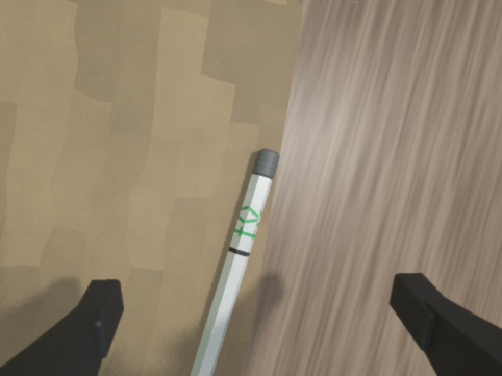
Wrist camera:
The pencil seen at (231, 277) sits 1.4 inches from the gripper's fingertips.
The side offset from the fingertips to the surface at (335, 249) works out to 1.5 inches to the right.
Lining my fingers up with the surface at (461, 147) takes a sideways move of 3.9 inches to the right.
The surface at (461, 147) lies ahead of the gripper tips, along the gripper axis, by 3.0 inches.
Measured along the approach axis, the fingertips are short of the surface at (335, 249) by 2.0 inches.
